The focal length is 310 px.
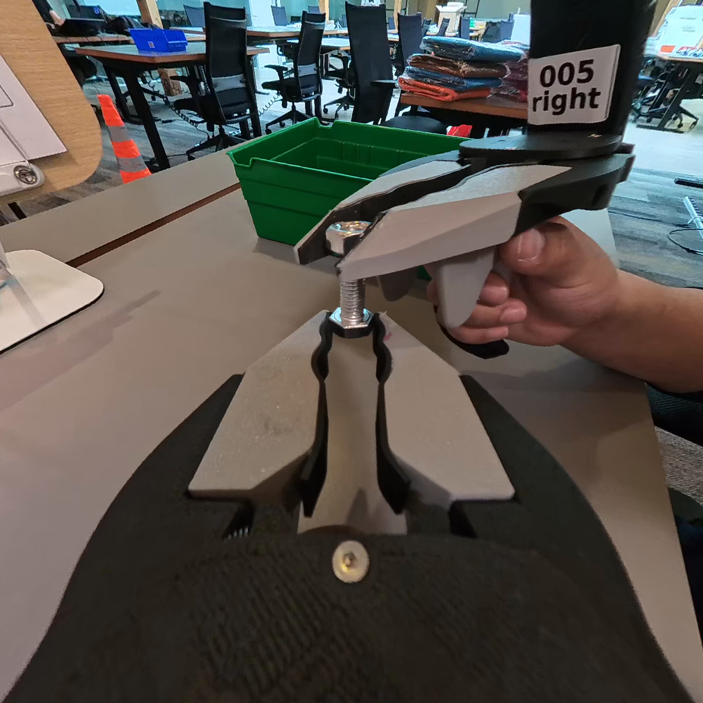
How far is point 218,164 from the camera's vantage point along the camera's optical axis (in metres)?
0.609

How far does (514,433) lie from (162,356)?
0.285 m

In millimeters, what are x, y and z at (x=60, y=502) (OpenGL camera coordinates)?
(-177, -91, -194)

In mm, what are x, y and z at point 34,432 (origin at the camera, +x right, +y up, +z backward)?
(-223, -56, -223)

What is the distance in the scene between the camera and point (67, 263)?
0.364 metres

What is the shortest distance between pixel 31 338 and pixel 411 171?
353 millimetres

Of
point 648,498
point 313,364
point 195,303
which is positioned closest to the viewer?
point 313,364

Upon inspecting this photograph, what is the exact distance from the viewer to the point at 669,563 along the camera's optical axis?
0.181m

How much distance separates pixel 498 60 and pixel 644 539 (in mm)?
1768

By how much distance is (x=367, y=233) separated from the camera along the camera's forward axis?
0.325ft

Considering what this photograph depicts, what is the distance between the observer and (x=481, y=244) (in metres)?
0.106

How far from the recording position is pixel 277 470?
2.69 inches

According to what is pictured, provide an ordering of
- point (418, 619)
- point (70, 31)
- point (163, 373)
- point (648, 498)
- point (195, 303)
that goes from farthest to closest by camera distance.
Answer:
point (70, 31)
point (195, 303)
point (163, 373)
point (648, 498)
point (418, 619)

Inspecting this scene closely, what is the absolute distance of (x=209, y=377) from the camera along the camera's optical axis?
26.0 centimetres

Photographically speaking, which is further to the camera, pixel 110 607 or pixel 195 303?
pixel 195 303

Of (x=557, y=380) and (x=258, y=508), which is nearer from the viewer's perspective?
(x=258, y=508)

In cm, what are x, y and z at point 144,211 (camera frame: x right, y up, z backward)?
(-30.8, 21.0, -46.2)

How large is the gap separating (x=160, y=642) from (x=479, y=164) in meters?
0.193

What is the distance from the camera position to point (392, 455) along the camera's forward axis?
7.2cm

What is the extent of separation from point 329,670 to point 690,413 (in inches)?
17.28

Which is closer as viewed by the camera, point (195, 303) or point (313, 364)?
point (313, 364)

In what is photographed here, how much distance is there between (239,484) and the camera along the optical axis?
2.59 inches

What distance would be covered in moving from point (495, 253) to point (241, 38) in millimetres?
3309
